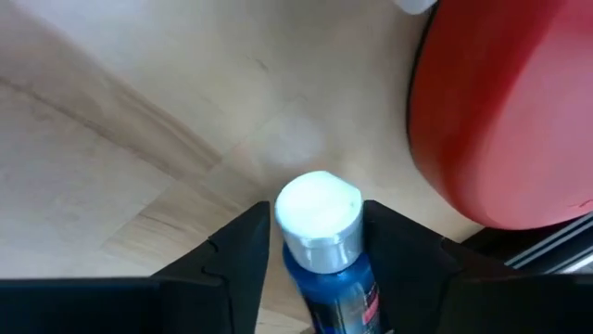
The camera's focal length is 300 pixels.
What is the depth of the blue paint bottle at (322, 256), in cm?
10.5
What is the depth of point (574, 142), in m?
0.095
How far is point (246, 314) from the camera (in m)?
0.073
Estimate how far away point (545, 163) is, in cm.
9.9
